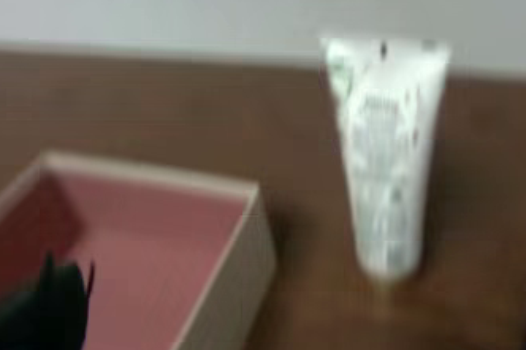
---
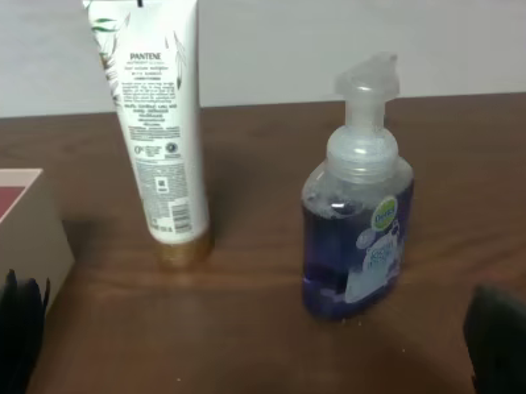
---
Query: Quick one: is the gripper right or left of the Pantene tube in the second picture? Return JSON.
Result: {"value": "right"}
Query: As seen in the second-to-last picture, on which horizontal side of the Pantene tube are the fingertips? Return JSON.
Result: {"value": "left"}
